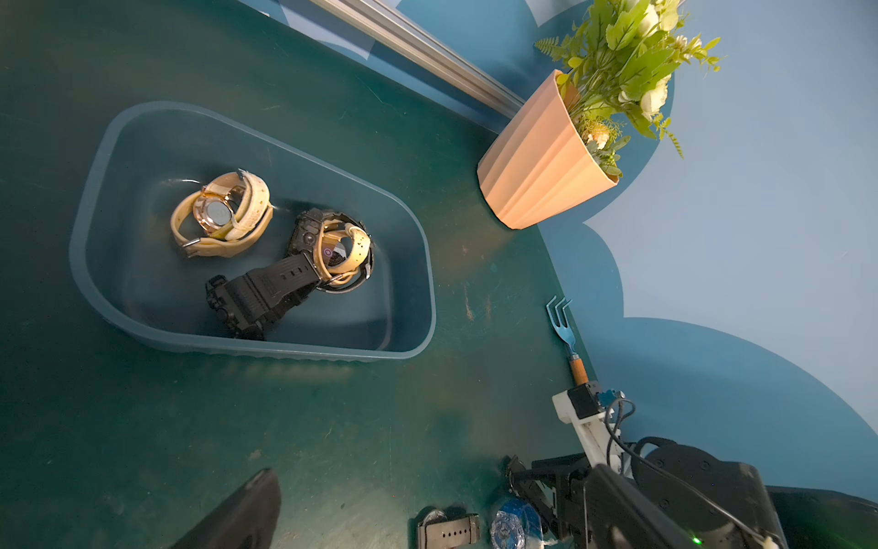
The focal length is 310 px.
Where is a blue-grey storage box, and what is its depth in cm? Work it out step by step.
Pixel: (169, 145)
Edge pixels: (224, 353), (298, 150)
Apparent size = √((298 − 224)² + (353 − 150)²) = 216 px
True size ≈ 16.1 cm
Distance = focal length × true size ÷ apparent size = 310 × 16.1 ÷ 216 = 23.1 cm
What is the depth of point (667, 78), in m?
0.417
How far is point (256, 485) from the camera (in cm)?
8.2
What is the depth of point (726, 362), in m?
0.541
